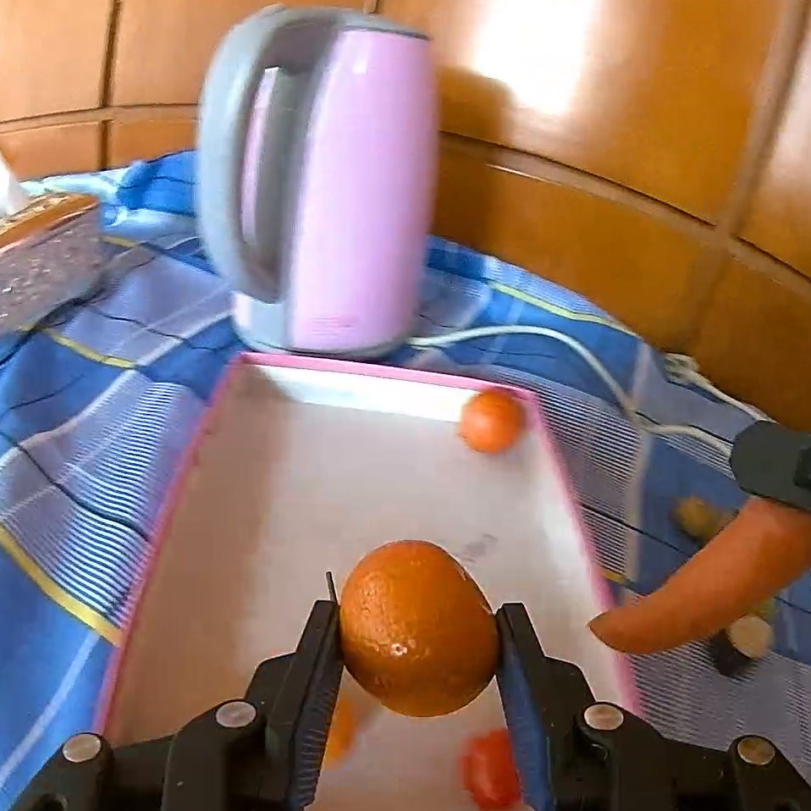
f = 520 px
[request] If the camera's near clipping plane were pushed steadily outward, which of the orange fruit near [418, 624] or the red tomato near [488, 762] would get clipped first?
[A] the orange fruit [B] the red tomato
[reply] [A] the orange fruit
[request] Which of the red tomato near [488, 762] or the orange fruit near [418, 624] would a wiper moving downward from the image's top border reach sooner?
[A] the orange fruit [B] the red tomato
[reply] [A] the orange fruit
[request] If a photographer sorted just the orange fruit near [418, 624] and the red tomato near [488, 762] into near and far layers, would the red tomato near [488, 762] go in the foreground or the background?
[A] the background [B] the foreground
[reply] [A] the background
